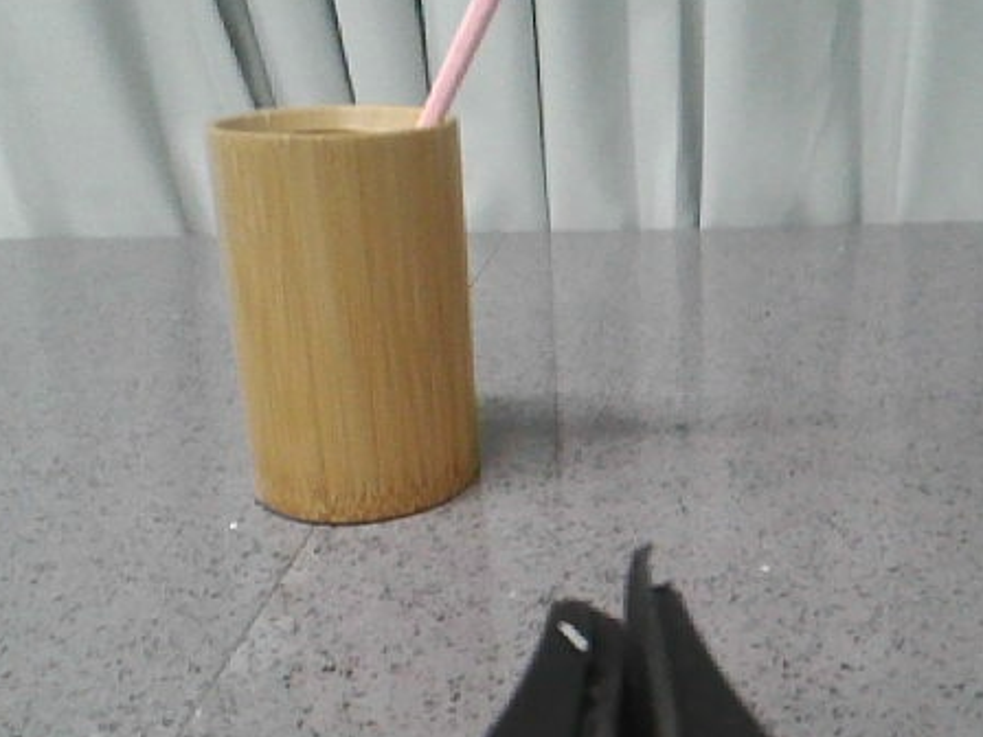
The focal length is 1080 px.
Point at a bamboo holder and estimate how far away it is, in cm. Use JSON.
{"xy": [339, 200], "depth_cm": 32.7}
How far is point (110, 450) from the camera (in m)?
0.433
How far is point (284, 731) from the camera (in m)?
0.266
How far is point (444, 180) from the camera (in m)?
0.349
